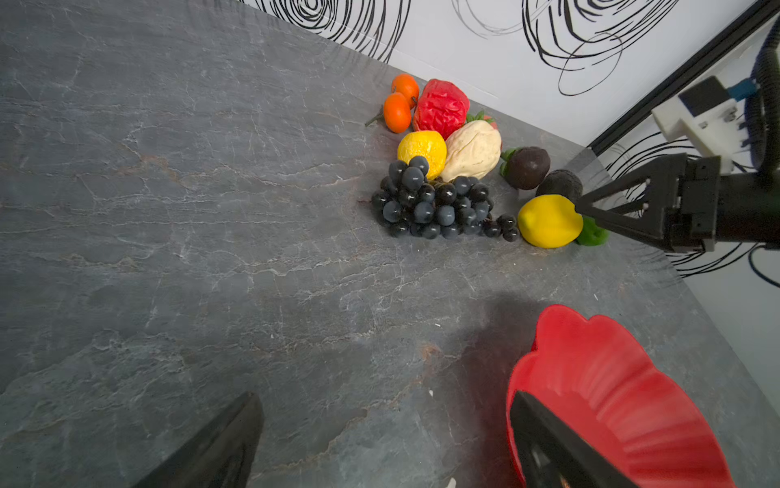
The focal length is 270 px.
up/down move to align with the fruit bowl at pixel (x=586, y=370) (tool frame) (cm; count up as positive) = -14
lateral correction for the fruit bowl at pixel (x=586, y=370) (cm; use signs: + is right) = 20
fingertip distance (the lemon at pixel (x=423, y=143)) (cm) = 25
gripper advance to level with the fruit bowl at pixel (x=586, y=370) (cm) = 13
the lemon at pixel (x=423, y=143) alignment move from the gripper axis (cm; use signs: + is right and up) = (4, 5)
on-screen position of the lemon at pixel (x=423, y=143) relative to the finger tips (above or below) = above
